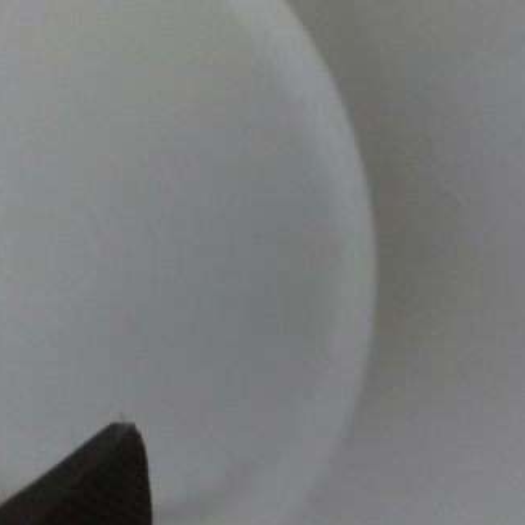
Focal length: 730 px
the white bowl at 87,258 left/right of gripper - Left.
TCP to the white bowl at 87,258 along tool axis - 8.5 cm.
